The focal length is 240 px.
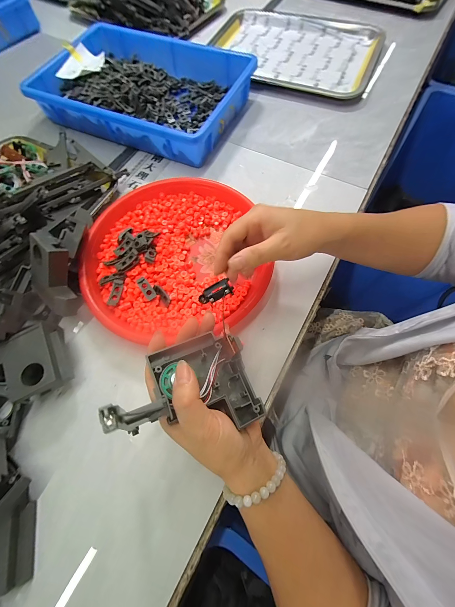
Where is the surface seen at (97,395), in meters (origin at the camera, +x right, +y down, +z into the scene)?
(-0.155, 0.110, 0.286)

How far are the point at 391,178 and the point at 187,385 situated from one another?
93.0 cm

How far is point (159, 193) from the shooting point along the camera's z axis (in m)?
0.38

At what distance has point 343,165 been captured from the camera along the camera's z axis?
0.41m

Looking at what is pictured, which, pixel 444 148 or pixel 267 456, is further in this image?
pixel 444 148

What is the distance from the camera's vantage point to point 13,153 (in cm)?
38.4

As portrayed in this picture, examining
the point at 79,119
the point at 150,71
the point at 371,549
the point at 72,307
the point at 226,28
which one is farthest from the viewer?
the point at 226,28

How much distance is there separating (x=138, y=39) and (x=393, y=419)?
760 mm

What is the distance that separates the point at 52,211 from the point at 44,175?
0.205 ft

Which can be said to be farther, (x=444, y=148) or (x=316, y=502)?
(x=444, y=148)

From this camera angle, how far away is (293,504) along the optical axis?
0.697 feet

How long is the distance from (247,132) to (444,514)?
55.0 centimetres

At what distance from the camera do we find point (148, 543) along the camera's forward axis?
0.24m

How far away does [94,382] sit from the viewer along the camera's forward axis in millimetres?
292

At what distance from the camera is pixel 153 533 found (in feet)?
0.79

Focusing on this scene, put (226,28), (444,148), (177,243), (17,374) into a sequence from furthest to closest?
(444,148) → (226,28) → (177,243) → (17,374)

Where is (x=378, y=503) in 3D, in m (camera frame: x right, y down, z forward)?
(0.116, 0.154, 0.184)

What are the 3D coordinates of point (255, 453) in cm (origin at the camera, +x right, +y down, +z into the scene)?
(2.3, 12.4, 19.9)

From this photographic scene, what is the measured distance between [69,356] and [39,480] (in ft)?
0.43

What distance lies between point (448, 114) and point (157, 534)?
3.307 feet

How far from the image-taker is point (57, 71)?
47.0 cm

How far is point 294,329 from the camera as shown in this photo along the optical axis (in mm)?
317

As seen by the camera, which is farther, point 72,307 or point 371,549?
point 72,307
